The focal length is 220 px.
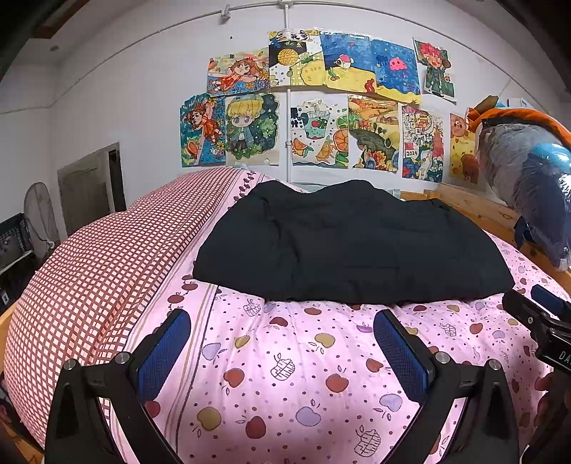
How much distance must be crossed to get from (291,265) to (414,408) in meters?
0.202

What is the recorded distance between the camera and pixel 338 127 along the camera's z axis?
864 millimetres

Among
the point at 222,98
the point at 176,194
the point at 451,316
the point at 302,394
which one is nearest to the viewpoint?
the point at 302,394

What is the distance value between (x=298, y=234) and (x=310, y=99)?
2.790 feet

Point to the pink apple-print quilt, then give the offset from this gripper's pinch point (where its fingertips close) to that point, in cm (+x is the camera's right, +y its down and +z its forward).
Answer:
[285,367], offset (0.3, 6.8, 3.8)

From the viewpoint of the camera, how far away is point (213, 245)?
0.274 m

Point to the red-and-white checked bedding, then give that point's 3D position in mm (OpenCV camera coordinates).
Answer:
(96, 271), at (-232, 29, 201)

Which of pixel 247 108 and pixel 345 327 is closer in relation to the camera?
pixel 345 327

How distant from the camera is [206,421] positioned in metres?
0.113

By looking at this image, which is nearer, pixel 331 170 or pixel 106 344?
pixel 106 344

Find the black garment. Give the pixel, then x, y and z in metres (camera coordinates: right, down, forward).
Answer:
[352, 246], at (0.085, -0.002, 0.258)

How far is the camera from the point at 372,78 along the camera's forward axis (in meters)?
0.737

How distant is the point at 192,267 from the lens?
0.289 meters

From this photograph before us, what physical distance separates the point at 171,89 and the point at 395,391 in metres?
1.356

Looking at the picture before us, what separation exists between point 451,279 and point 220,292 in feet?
1.005

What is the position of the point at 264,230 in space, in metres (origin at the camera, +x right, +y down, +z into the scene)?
(-0.024, -0.023, 0.298)

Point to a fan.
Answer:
[37, 211]

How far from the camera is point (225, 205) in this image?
1.500 ft

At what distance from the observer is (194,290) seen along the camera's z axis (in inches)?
9.40

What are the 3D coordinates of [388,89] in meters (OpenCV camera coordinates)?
(0.499, -0.747, 0.746)

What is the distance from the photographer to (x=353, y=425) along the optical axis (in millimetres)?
116
